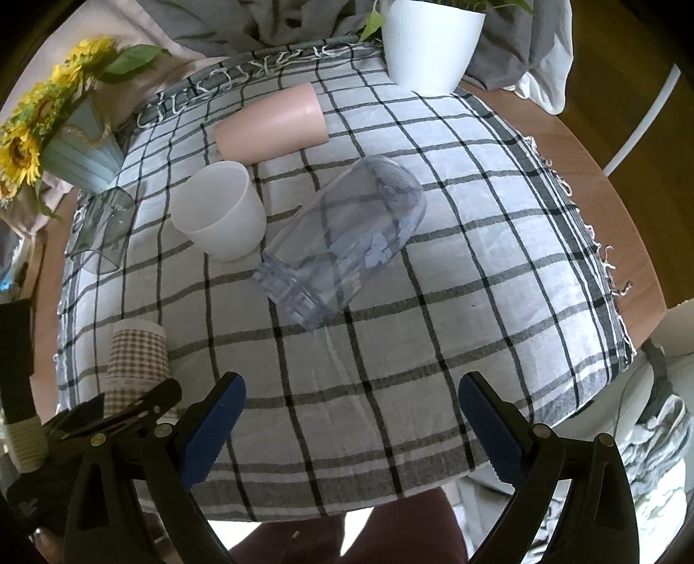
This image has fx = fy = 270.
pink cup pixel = [269, 123]
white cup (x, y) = [218, 213]
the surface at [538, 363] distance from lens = 180 mm
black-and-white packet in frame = no
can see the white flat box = no
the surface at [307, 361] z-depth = 192 mm
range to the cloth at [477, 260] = 210 mm
